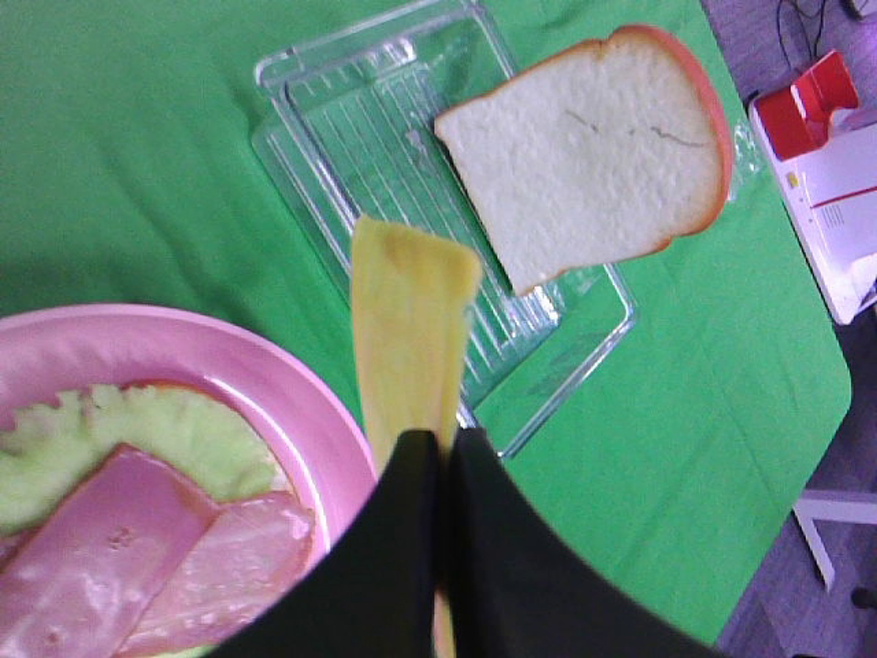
<question>Width of the bread at 595,158 greater than 200 millimetres? Answer yes or no.</question>
<answer>No</answer>
<question>How far away from the viewer does the bread at 595,158 sit? [mm] No need to be exact.</question>
<answer>I'd estimate 311 millimetres.</answer>
<question>How much is the distance from the plate at 65,348 to the bread at 595,158? [mm] No need to be exact.</question>
<answer>Roughly 229 millimetres in a straight line.</answer>
<question>Camera-to-plate at 65,348 range? [mm] No need to be exact.</question>
<answer>Depth: 228 millimetres.</answer>
